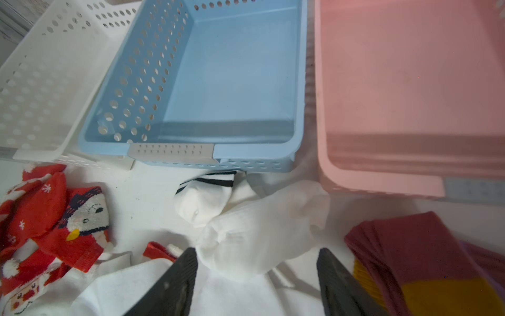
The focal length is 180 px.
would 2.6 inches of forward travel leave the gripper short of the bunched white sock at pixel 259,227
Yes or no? no
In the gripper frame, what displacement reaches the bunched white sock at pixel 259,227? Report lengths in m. right 0.004 metres, down 0.031 metres, forward 0.049 metres
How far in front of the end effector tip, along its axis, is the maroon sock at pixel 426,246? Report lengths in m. about 0.020 metres
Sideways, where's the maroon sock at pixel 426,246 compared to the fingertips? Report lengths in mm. right 116 millimetres
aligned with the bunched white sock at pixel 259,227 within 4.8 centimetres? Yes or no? yes
